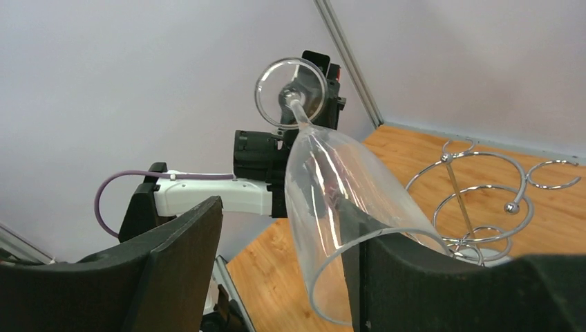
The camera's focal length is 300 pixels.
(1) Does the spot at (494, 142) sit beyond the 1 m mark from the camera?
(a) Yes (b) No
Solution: b
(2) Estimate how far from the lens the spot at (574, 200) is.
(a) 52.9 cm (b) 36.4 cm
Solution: a
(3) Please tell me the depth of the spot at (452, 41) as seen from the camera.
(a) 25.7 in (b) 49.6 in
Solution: a
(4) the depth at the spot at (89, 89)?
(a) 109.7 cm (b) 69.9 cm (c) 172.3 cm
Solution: b
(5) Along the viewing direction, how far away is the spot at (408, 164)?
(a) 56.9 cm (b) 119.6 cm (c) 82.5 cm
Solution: c
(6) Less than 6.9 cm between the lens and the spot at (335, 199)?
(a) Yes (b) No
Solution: b
